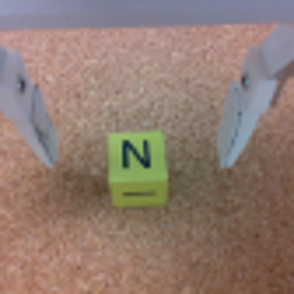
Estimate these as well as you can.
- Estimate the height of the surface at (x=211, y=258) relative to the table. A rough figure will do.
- 0 mm.
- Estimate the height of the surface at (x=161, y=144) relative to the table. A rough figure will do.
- 37 mm.
